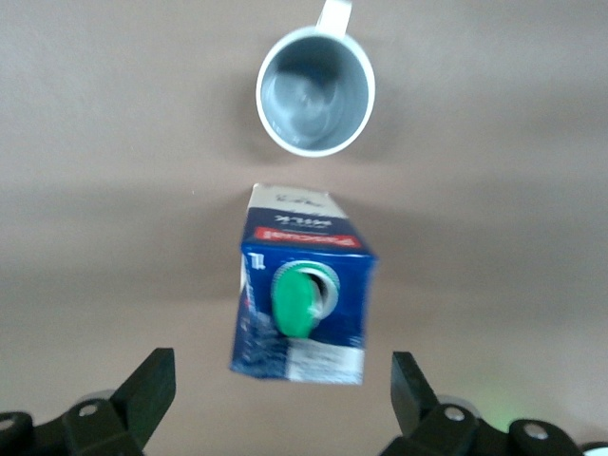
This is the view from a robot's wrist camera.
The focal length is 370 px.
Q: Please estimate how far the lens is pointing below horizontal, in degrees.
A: 74
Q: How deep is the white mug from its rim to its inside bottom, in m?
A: 0.094
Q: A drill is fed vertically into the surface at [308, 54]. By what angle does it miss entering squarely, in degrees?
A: 82
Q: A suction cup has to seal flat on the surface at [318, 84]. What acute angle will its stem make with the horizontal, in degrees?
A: 85
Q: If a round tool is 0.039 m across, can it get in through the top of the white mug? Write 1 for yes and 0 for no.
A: 1
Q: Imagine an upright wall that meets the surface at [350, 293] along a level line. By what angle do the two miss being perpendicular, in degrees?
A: 5
